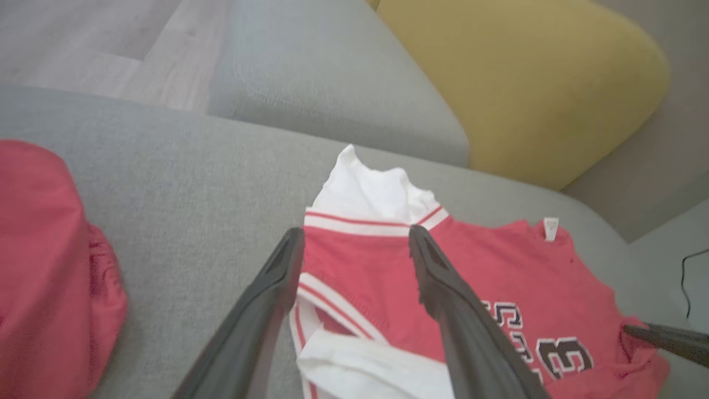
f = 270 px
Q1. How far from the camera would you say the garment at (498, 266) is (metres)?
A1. about 0.28 m

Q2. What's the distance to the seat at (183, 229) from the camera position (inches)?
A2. about 8 in

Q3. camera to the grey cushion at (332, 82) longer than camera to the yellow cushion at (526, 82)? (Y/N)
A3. N

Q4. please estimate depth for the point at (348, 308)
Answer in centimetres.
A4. about 19 cm

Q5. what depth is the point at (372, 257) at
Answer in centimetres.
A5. about 23 cm

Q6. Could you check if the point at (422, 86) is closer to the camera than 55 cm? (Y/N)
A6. N

